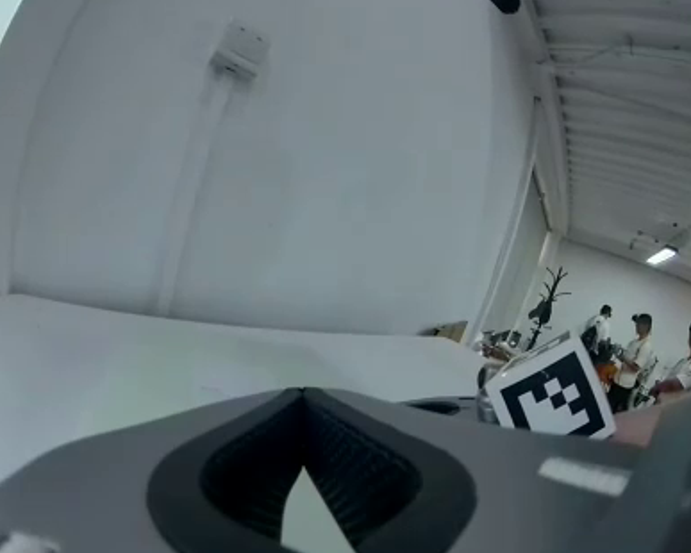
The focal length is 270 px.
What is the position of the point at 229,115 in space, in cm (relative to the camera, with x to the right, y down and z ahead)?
(-19.9, -28.6, 39.7)

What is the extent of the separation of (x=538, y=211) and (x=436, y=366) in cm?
445.9

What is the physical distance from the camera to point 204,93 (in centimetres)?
35.5

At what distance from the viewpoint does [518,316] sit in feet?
14.963

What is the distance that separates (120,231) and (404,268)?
0.823m

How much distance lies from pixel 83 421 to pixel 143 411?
66mm

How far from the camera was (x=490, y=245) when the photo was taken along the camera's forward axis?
1704mm

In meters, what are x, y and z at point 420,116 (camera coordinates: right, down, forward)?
(0.244, -0.488, 0.751)

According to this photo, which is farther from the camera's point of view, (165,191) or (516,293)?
(516,293)

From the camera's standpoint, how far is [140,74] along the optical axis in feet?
0.906

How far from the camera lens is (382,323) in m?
0.961

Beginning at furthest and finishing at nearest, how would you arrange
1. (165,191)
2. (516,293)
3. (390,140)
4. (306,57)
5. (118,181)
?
(516,293)
(390,140)
(306,57)
(165,191)
(118,181)

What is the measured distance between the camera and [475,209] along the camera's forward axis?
1279 millimetres

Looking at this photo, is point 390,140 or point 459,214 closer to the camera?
point 390,140

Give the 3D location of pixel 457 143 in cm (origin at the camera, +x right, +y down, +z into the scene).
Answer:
(45.7, -51.5, 97.2)

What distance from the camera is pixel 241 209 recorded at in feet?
1.559

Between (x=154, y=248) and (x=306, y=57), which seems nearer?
(x=154, y=248)

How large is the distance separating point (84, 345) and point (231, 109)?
0.443 metres

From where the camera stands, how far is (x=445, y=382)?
602 millimetres

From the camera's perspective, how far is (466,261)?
4.590ft

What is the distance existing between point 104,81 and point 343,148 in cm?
49.1

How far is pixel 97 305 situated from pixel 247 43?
52.9 centimetres

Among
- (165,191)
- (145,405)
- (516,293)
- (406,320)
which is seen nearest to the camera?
(145,405)
